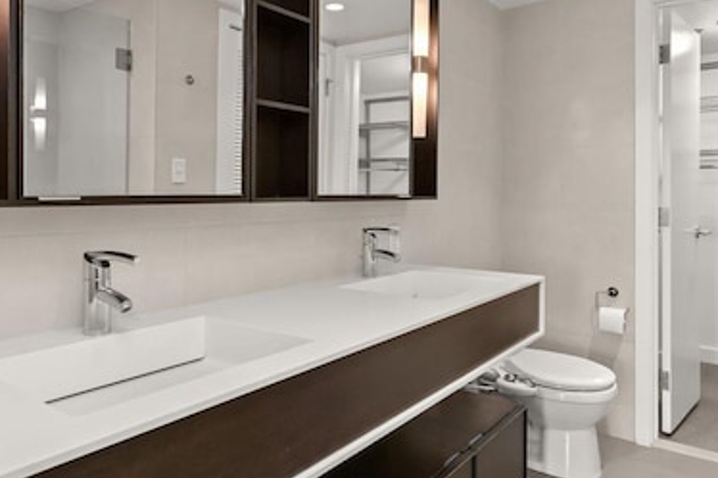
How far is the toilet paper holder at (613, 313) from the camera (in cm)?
286.2
